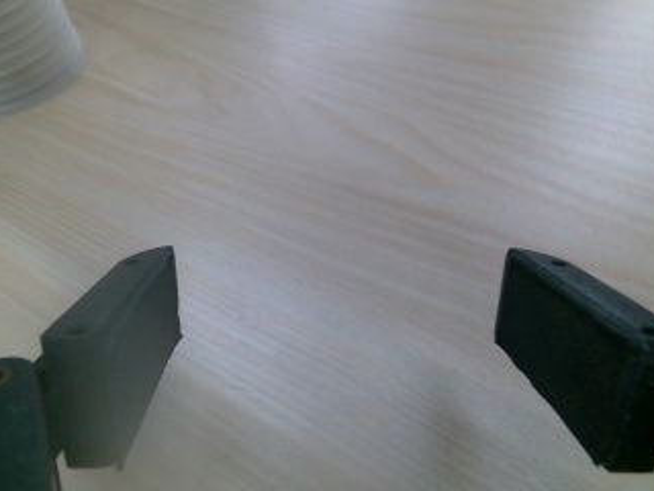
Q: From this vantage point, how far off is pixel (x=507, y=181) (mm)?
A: 173mm
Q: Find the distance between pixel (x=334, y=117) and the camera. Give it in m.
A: 0.191m
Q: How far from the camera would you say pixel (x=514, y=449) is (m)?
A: 0.120m
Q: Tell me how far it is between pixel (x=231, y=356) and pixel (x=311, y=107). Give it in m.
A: 0.115m
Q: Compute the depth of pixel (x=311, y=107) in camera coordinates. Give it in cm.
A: 19.5cm
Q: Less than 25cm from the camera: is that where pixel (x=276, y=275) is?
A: yes
